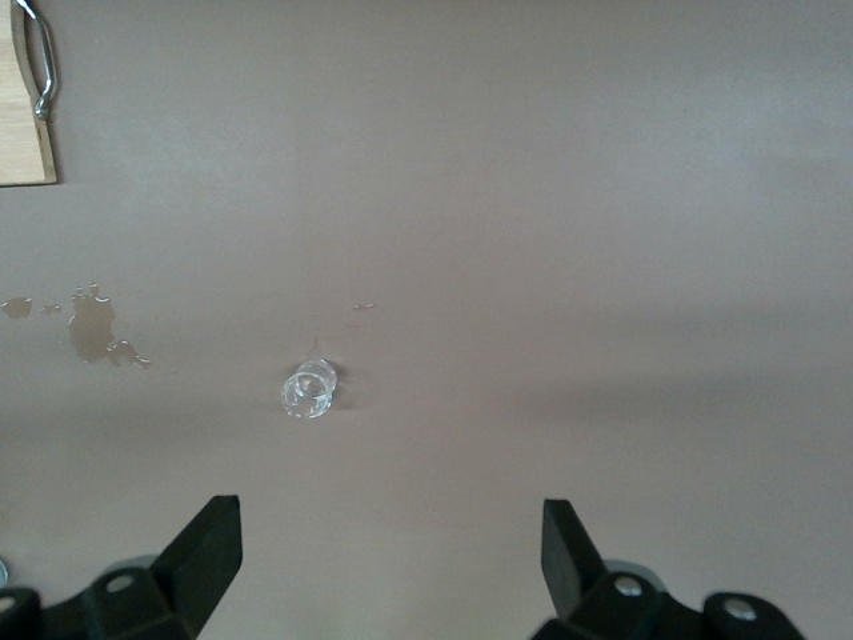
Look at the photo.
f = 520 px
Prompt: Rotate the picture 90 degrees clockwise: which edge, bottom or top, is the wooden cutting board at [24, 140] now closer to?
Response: top

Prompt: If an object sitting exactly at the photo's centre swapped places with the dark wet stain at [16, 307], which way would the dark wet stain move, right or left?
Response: right

